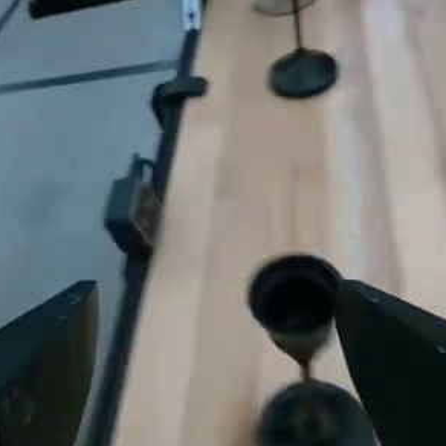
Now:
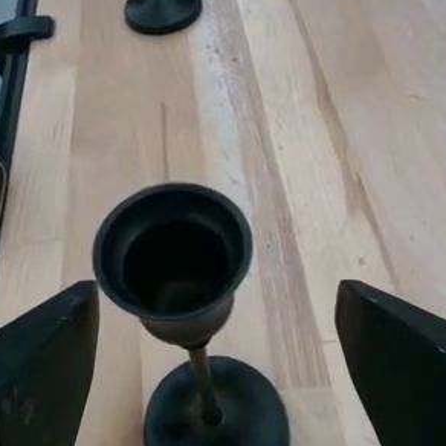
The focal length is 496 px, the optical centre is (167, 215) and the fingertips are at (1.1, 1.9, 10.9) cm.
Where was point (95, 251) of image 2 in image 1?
[247, 290]
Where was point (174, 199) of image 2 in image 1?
[299, 262]
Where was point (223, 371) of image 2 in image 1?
[326, 393]
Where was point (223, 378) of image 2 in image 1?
[326, 398]
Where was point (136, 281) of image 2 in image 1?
[271, 311]
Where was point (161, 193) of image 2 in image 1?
[291, 257]
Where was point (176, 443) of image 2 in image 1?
[282, 444]
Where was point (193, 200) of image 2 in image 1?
[313, 265]
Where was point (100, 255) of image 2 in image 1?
[250, 293]
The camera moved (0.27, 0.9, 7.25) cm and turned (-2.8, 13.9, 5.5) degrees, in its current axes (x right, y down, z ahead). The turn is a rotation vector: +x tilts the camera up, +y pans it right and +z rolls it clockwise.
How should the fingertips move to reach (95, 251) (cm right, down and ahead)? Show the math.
Match in image 1: (247, 290)
Lens distortion: small
Corrected for the turn = (247, 290) rotated by (2.8, -13.9, -5.5) degrees = (131, 262)
Shift in x = 131 - 95 = 36 px
Pixels from centre = 131 - 167 = -36 px
Depth = (focal length * move right - pixels from centre * move ahead) / shift = (496 * 0.27 - (-36) * 7.25) / 36 = (133.92 - (-261)) / 36 = 394.92 / 36 = 11.0 cm
Right of the camera = (x - centre x) * depth / focal length = (95 - 167) * 11.0 / 496 = -1.6 cm
Down from the camera = (y - centre y) * depth / focal length = (251 - 215) * 11.0 / 496 = 0.8 cm
From the fingertips = (right, down, depth) - fingertips = (-1.6, 0.8, 11.0) - (1.1, 1.9, 10.9) = (-2.7, -1.1, 0.1) cm
Would the fingertips close on that exact spot? maybe
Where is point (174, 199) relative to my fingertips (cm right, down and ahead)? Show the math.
Match in image 1: (299, 262)
Lens distortion: small
Corrected for the turn = (299, 262) rotated by (2.8, -13.9, -5.5) degrees = (178, 230)
Shift in y = 230 - 199 = 31 px
Pixels from centre = 230 - 215 = 15 px
Depth = (focal length * move down - pixels from centre * move ahead) / shift = (496 * 0.9 - 15 * 7.25) / 31 = (446.4 - 108.75) / 31 = 337.65 / 31 = 10.9 cm
Right of the camera = (x - centre x) * depth / focal length = (174 - 167) * 10.9 / 496 = 0.2 cm
Down from the camera = (y - centre y) * depth / focal length = (199 - 215) * 10.9 / 496 = -0.4 cm
From the fingertips = (right, down, depth) - fingertips = (0.2, -0.4, 10.9) - (1.1, 1.9, 10.9) = (-0.9, -2.3, 0.0) cm
Would the fingertips close on that exact spot? no
